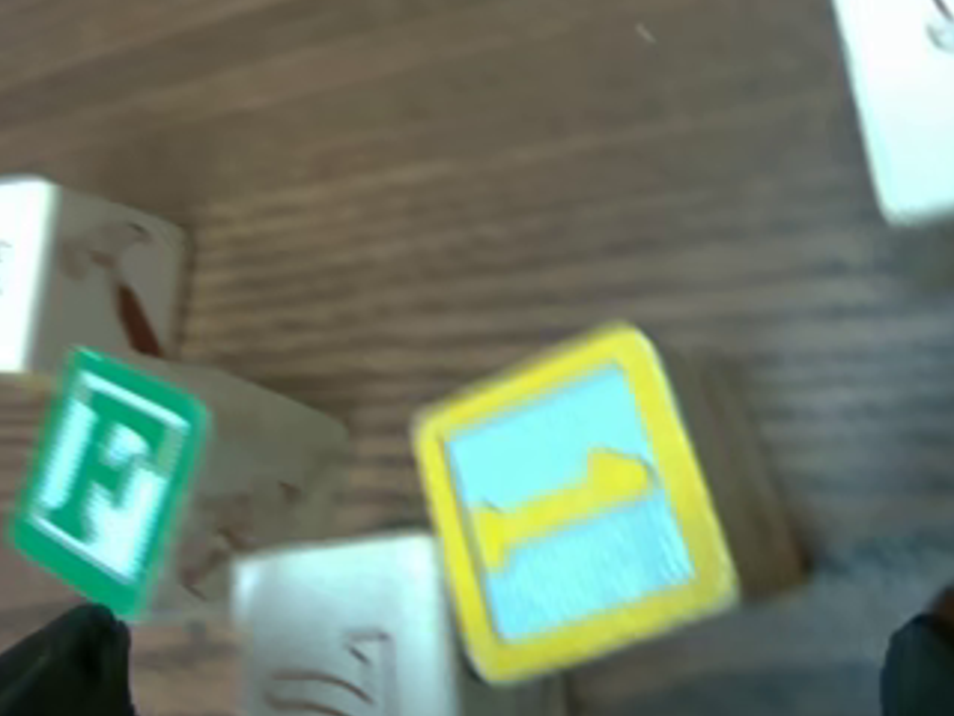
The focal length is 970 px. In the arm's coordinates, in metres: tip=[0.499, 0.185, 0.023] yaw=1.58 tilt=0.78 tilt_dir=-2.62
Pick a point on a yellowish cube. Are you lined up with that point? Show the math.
Yellowish cube: pixel (609, 517)
Spot straight below the gripper: (537, 658)
Gap right in the image ≈ 0.008 m
Gap up in the image ≈ 0.014 m
Image right, in the arm's axes = (cos(yaw), sin(yaw)) = (cos(1.58), sin(1.58)) = (-0.009, 1.000)
Image up, in the arm's axes = (-sin(yaw), cos(yaw)) = (-1.000, -0.009)
Move = gap right × image right + gap up × image up = 0.008 × (-0.009, 1.000) + 0.014 × (-1.000, -0.009) = (-0.014, 0.008) m
Goal = tip + move = (0.499, 0.185) + (-0.014, 0.008) = (0.485, 0.193) m
Distance to move = √((-0.014)² + 0.008²) = 0.016 m
Lined up (within 0.02 m)? 0.016 < 0.02, so yes
